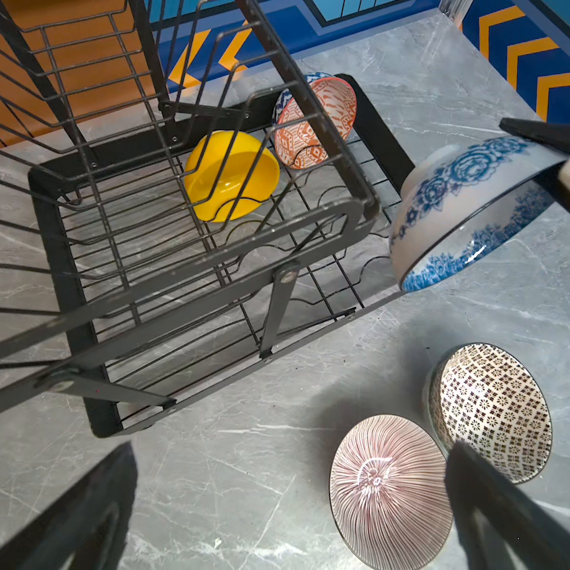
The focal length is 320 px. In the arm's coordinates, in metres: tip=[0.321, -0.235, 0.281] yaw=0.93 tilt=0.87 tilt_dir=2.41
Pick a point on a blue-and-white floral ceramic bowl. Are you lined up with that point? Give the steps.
Blue-and-white floral ceramic bowl: at (474, 196)
Spot straight below the gripper: (265, 434)
Gap right in the picture ≈ 0.095 m
Gap up in the picture ≈ 0.108 m
Picture right, in the arm's axes = (cos(yaw), sin(yaw)) = (cos(0.93), sin(0.93)) = (0.598, 0.802)
Picture up, in the arm's axes = (-sin(yaw), cos(yaw)) = (-0.802, 0.598)
Move = gap right × picture right + gap up × picture up = 0.095 × (0.598, 0.802) + 0.108 × (-0.802, 0.598) = (-0.030, 0.141) m
New position = tip + move = (0.321, -0.235) + (-0.030, 0.141) = (0.291, -0.094) m
Distance to move = √((-0.030)² + 0.141²) = 0.144 m
Lined up (within 0.02 m)? 0.144 ≥ 0.02, so no
